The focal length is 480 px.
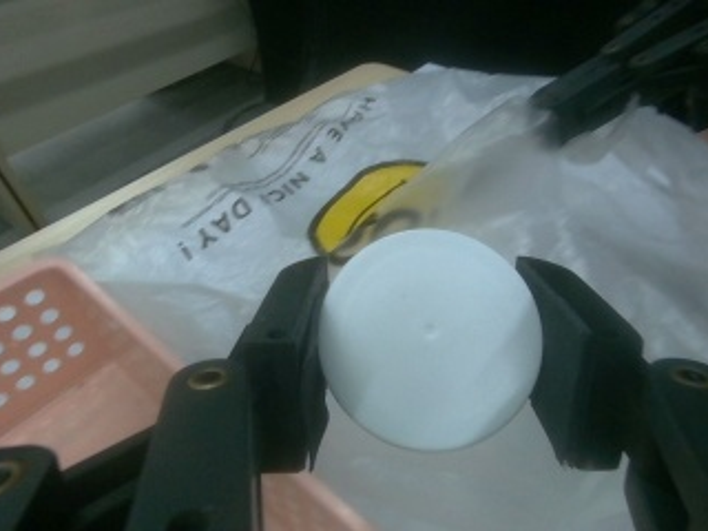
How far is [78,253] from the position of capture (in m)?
0.304

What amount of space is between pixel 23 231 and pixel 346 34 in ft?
3.612

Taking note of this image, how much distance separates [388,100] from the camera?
40.9cm

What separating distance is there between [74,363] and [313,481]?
0.201 metres

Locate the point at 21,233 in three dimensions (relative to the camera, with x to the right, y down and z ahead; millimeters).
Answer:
(-957, -93, 1420)

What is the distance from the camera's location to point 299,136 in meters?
0.389

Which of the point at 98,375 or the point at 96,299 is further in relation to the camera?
the point at 98,375

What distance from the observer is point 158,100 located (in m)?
1.935

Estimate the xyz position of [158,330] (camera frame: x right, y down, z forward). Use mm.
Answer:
(-115, 39, 289)

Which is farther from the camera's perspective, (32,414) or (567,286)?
(32,414)

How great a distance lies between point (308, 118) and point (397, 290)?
1.153 ft

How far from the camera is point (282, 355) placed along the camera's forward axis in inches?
2.68

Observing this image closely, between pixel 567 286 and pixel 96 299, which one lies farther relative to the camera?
pixel 96 299

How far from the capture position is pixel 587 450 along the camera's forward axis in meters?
0.069

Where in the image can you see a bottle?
(428, 337)

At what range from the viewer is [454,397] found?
0.232 ft

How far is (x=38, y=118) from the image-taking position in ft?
4.386

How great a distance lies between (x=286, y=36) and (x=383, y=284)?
5.516 ft
